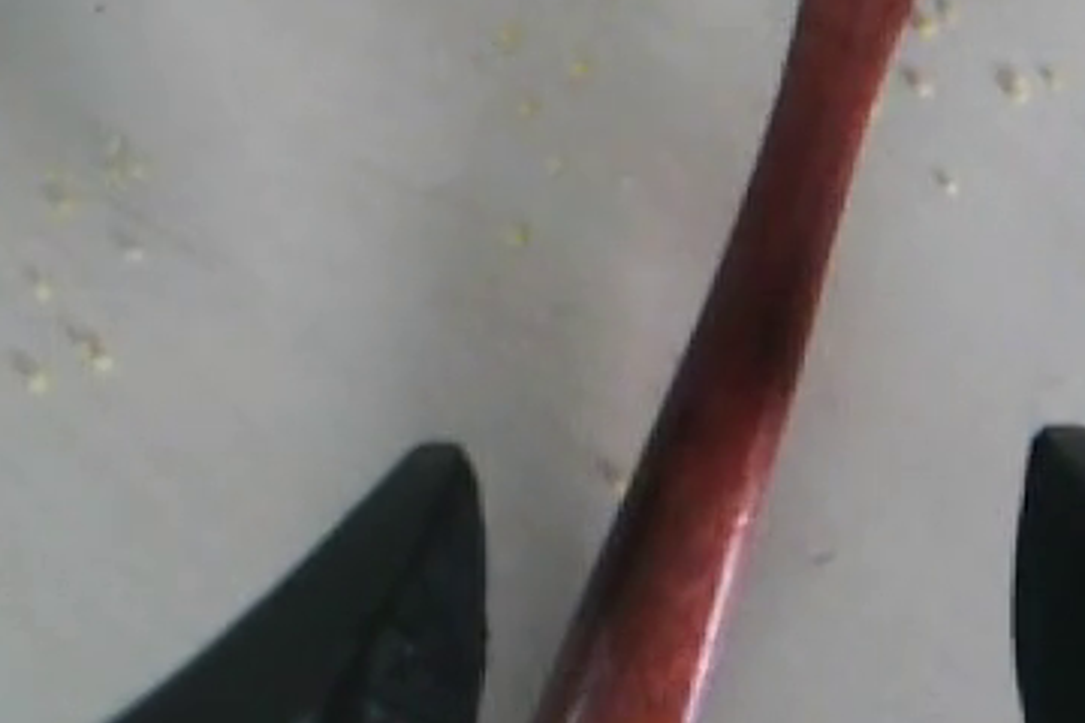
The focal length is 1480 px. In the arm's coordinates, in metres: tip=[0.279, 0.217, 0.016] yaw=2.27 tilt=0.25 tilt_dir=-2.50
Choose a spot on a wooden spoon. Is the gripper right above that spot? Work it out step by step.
Wooden spoon: at (833, 61)
Where the gripper would land: (736, 471)
Gap right in the picture ≈ 0.009 m
Gap up in the picture ≈ 0.038 m
Picture right, in the arm's axes = (cos(yaw), sin(yaw)) = (cos(2.27), sin(2.27)) = (-0.644, 0.765)
Picture up, in the arm's axes = (-sin(yaw), cos(yaw)) = (-0.765, -0.644)
Move = gap right × picture right + gap up × picture up = 0.009 × (-0.644, 0.765) + 0.038 × (-0.765, -0.644) = (-0.035, -0.018) m
Target = tip + move = (0.279, 0.217) + (-0.035, -0.018) = (0.244, 0.199) m
Length of the move = √((-0.035)² + (-0.018)²) = 0.039 m
Lined up (within 0.02 m)? 0.039 ≥ 0.02, so no
